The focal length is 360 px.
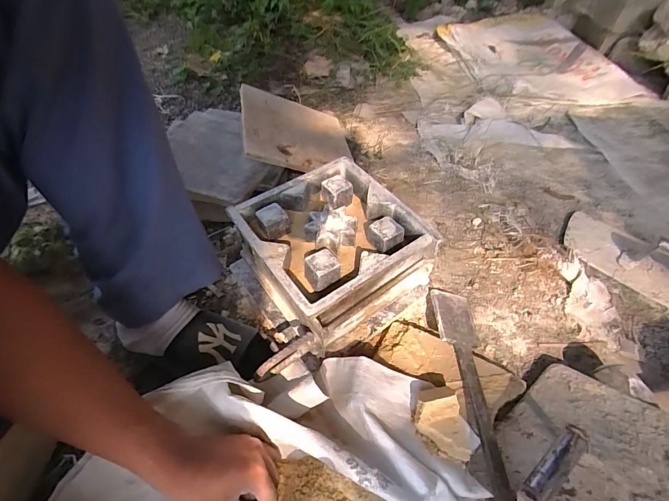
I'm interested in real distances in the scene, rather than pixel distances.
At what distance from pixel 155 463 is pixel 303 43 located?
1.142 meters

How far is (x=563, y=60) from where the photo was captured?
3.947 feet

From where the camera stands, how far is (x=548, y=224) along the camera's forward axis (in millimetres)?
720

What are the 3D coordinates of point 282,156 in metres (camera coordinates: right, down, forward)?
(-0.103, -0.188, 0.717)

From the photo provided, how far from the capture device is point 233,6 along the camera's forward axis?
1.083 meters

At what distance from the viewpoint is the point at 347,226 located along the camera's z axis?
1.758 ft

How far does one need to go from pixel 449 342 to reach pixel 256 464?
0.304 meters

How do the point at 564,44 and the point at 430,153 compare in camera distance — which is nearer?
the point at 430,153

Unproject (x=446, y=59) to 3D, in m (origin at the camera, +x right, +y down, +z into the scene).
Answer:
(0.375, -0.642, 1.210)

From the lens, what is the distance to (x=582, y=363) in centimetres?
53.9

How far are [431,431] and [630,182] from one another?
2.514 feet

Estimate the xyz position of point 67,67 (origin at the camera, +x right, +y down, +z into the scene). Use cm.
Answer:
(-20.4, -14.0, 27.6)

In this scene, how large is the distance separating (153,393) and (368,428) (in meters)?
0.252

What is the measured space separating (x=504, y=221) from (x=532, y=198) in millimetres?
111

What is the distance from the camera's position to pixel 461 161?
83.0cm

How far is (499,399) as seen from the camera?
0.477 meters

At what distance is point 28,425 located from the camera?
29.5cm

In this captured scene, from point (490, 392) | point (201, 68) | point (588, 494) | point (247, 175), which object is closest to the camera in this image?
point (588, 494)

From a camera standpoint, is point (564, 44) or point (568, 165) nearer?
point (568, 165)

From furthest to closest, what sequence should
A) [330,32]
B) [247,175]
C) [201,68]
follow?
1. [330,32]
2. [201,68]
3. [247,175]

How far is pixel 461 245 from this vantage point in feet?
2.238

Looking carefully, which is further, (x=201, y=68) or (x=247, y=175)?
(x=201, y=68)

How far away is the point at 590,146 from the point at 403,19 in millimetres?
898
